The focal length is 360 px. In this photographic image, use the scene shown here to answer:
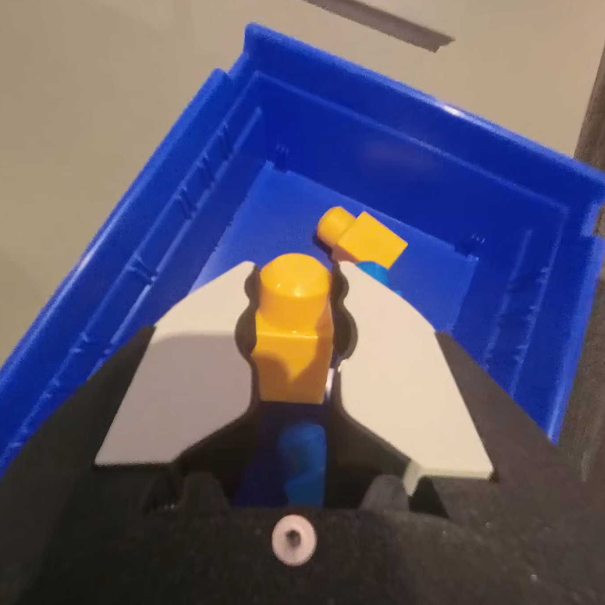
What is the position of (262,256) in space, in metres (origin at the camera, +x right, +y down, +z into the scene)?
(-0.030, -0.036, 0.266)

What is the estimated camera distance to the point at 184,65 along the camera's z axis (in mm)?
302

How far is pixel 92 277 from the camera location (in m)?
0.161

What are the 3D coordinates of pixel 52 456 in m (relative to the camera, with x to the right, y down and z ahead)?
(-0.044, 0.027, 0.063)

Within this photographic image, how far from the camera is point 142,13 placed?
311mm

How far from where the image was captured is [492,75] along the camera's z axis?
1.059ft

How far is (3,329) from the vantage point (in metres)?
0.242

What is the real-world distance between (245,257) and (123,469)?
0.213m

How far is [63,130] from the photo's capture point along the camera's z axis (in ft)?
0.917

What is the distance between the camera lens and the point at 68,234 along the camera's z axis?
26.1cm

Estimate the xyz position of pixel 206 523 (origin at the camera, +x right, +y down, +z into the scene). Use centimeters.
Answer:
(-1.4, 3.1, 5.1)

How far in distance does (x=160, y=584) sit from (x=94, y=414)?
36 millimetres

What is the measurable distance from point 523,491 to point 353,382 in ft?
0.113

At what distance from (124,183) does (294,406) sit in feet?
0.696

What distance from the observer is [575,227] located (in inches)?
7.56

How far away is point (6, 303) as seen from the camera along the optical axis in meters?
0.246
